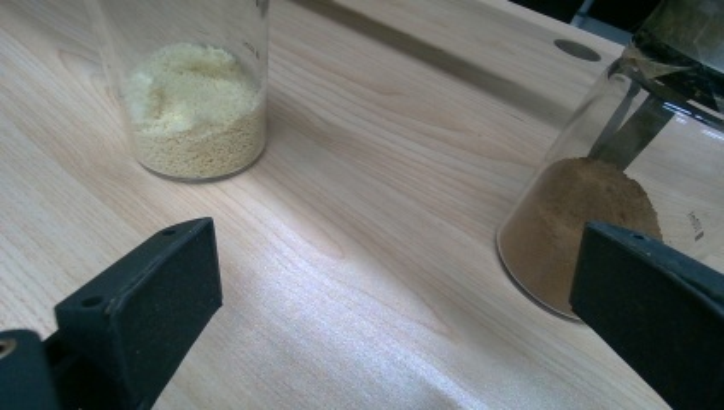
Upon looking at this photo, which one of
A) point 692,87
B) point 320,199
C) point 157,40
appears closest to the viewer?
point 692,87

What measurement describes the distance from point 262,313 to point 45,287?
66 mm

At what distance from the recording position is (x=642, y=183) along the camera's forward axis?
0.105 metres

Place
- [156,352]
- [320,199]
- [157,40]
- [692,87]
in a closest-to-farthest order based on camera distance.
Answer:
[156,352], [692,87], [157,40], [320,199]

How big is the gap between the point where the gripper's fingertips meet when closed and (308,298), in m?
0.041

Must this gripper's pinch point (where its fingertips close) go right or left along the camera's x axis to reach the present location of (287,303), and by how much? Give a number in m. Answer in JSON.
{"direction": "left", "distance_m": 0.034}

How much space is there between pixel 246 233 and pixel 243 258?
12mm

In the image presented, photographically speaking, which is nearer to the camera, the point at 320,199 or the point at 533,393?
the point at 533,393

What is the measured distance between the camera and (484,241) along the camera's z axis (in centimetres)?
16.4

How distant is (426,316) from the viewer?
0.132 m

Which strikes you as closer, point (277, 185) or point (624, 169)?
point (624, 169)

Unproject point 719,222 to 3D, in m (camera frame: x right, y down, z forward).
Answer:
(0.100, 0.005, 0.103)

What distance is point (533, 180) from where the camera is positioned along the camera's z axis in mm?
144

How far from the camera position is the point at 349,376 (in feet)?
0.370

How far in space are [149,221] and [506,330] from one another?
0.138m

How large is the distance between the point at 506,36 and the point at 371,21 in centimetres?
14.3

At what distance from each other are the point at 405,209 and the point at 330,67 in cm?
13.2

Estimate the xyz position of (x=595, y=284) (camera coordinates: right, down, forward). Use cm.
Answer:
(5.1, 1.8, 8.1)

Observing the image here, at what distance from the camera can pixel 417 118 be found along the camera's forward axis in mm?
226

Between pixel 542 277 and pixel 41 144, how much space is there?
0.686 feet

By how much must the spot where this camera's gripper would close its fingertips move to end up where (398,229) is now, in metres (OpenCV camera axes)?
(0.007, 0.004, 0.047)

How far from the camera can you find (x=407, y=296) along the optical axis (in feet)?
0.449

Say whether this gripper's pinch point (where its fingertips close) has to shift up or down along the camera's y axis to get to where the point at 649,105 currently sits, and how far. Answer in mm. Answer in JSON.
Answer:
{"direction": "up", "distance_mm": 33}

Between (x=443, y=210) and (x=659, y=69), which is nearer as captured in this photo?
(x=659, y=69)

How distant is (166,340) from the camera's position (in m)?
0.068

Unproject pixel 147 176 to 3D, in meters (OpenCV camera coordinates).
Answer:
(-0.088, -0.012, 0.153)

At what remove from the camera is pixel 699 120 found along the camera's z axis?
0.298ft
